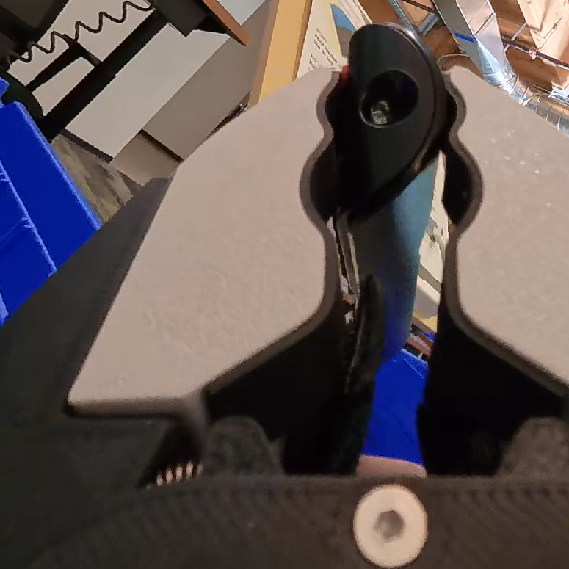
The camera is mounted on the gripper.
Depth of pixel (x=228, y=161) minus depth of pixel (x=84, y=559) in inches? Leave out the unit.
Answer:
1.5
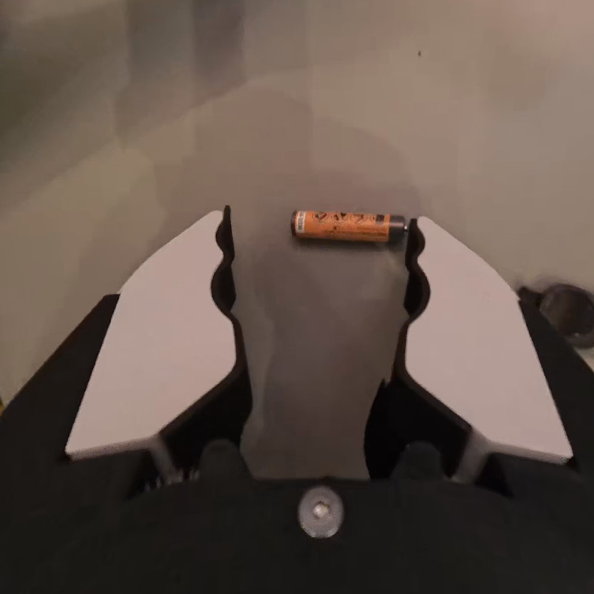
Depth of pixel (x=22, y=102) minus depth of pixel (x=276, y=84) in inches? Leave out the unit.
Answer:
1.4
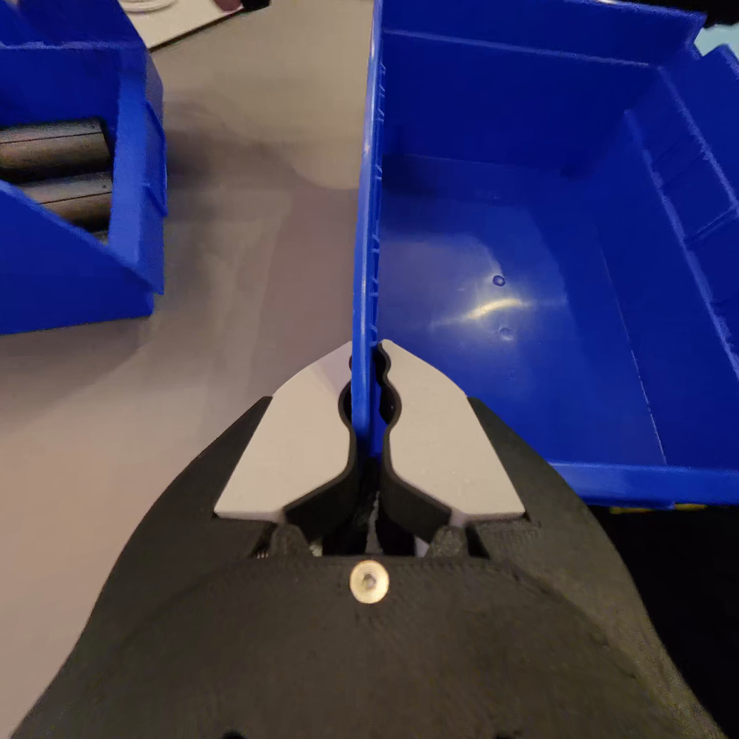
Depth of pixel (x=684, y=347) minus depth of pixel (x=281, y=526) in inches? Leave out the unit.
Answer:
5.2
